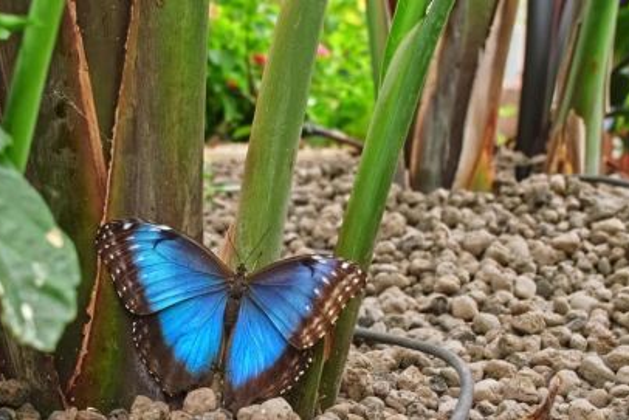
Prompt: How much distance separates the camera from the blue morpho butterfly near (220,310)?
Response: 91.9 centimeters.

